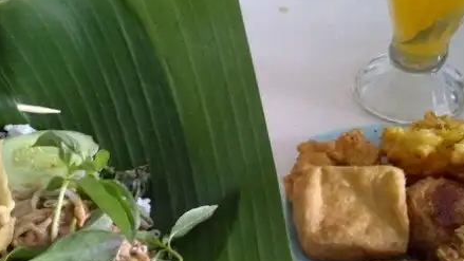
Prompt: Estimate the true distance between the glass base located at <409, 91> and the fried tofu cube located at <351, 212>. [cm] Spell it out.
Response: fourteen centimetres

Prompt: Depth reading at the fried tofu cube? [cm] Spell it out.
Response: fifty-nine centimetres

